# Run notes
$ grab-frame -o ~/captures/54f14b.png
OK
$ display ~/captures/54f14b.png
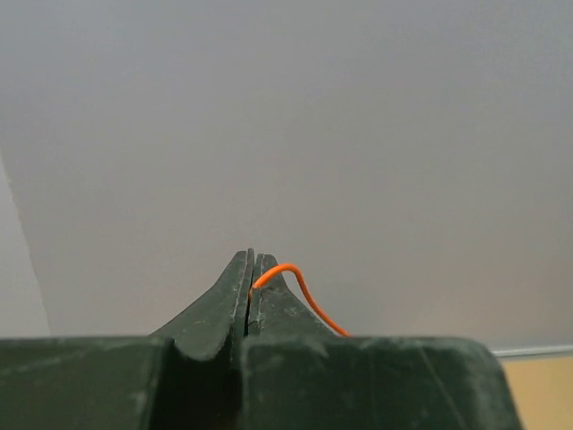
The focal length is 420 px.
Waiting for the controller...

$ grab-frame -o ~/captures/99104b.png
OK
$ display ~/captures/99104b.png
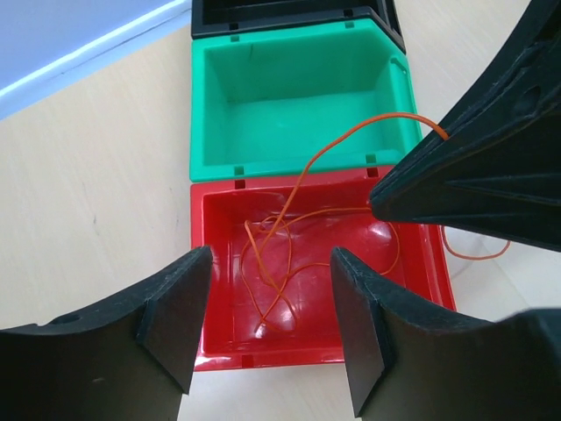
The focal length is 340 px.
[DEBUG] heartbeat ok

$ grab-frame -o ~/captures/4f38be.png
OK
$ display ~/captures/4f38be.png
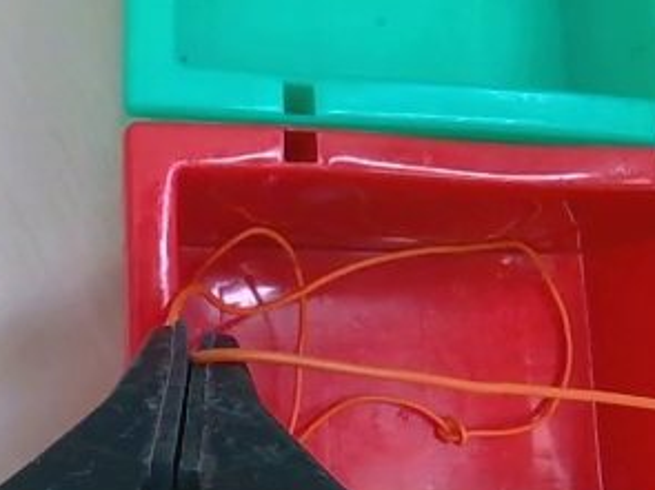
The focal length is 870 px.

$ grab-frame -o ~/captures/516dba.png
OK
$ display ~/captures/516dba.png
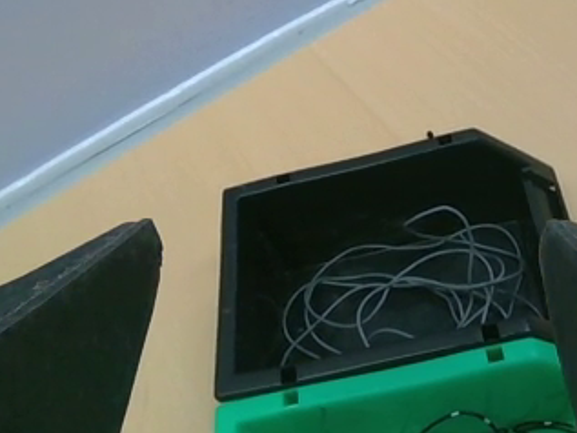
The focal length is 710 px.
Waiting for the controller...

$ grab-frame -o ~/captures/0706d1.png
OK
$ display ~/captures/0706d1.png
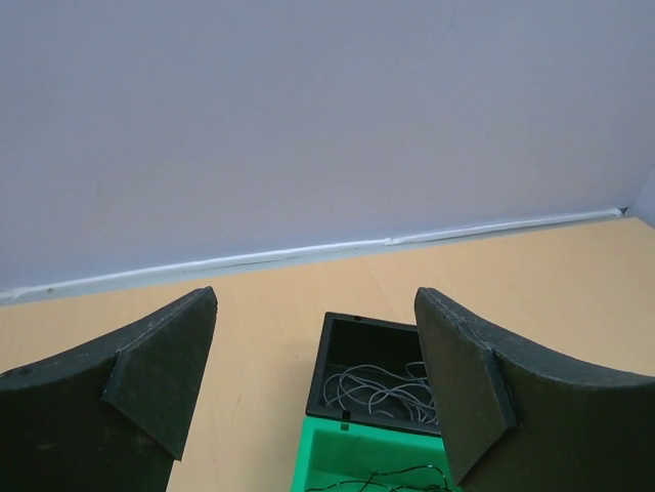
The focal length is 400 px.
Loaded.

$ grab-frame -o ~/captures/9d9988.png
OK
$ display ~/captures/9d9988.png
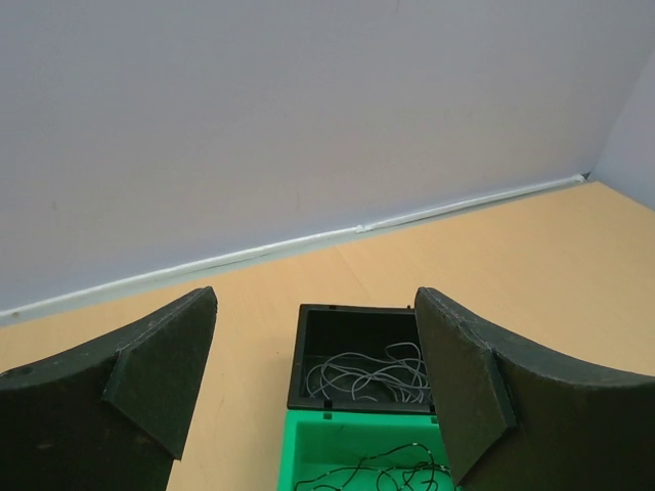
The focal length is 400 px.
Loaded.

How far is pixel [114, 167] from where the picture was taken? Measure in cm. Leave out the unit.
46.3
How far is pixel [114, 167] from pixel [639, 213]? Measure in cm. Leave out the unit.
86.1
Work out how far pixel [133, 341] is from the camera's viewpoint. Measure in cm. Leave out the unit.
9.3
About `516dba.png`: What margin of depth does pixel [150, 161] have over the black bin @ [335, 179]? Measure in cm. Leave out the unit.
16.9
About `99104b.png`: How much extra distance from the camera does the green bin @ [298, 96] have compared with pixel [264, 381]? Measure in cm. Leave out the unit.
6.0
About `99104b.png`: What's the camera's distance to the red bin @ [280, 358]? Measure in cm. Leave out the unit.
20.0
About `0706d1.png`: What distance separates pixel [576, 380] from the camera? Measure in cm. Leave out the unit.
6.3
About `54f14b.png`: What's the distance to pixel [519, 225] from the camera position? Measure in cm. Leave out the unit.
78.6
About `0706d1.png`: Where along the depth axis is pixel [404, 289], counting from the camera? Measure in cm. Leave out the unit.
57.8
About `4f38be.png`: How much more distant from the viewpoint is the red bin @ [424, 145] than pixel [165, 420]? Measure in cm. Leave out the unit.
8.7
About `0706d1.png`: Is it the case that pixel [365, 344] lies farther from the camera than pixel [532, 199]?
Nope.
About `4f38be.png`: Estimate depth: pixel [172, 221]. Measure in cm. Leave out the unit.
16.4
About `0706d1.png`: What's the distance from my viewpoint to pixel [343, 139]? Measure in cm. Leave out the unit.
53.8
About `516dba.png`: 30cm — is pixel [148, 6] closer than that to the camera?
Nope.
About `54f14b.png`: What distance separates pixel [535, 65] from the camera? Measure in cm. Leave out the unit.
65.4
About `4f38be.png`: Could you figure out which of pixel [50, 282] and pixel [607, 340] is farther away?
pixel [607, 340]
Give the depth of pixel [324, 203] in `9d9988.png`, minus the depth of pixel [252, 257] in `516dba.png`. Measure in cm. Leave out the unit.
23.9
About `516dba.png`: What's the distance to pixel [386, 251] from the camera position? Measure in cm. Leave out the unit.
41.7
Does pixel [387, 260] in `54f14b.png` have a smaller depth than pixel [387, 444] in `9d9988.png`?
Nope.
